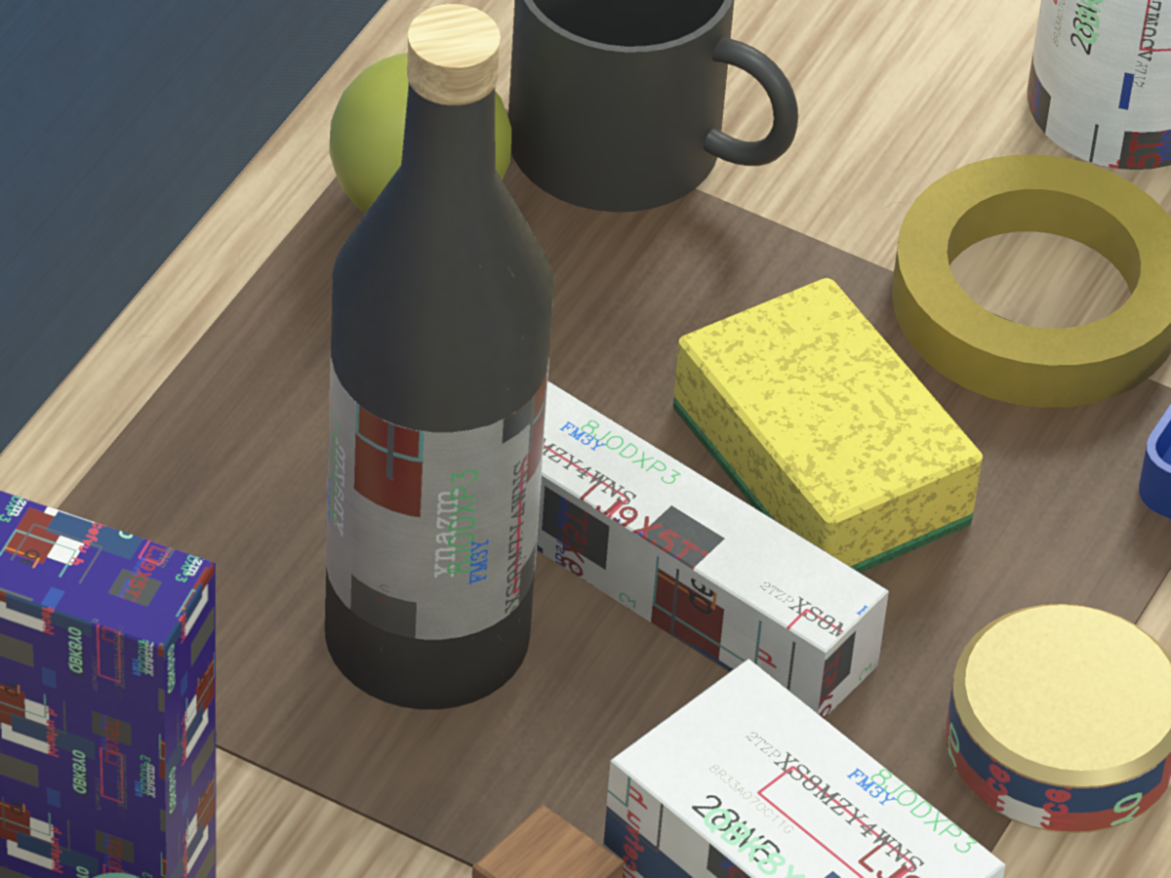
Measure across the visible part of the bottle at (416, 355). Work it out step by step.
Physical span ≈ 7.5 cm
Opposite edges: (330, 350), (549, 364)
Span in the image = √((549 - 330)² + (364 - 350)²) = 219 px
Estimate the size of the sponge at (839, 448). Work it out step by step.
Physical span ≈ 11.5 cm
Opposite edges: (728, 317), (923, 546)
Span in the image = √((923 - 728)² + (546 - 317)²) = 301 px
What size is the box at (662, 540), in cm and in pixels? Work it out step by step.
Physical span ≈ 14.2 cm
Opposite edges: (542, 467), (872, 670)
Span in the image = √((872 - 542)² + (670 - 467)²) = 387 px
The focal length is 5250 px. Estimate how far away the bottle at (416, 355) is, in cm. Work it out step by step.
Depth = focal length · physical span / span in the image = 5250 · 7.5 / 219 = 179.8 cm
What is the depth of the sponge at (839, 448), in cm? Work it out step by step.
Depth = focal length · physical span / span in the image = 5250 · 11.5 / 301 = 200.6 cm
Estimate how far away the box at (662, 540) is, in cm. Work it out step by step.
Depth = focal length · physical span / span in the image = 5250 · 14.2 / 387 = 192.6 cm
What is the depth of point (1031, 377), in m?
2.015
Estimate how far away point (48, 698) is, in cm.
173.7
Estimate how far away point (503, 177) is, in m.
2.055
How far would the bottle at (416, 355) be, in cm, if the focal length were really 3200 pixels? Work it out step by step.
Depth = focal length · physical span / span in the image = 3200 · 7.5 / 219 = 109.6 cm
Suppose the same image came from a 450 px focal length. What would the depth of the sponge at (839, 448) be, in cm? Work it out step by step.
Depth = focal length · physical span / span in the image = 450 · 11.5 / 301 = 17.2 cm
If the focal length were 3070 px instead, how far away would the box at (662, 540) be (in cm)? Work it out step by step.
Depth = focal length · physical span / span in the image = 3070 · 14.2 / 387 = 112.6 cm
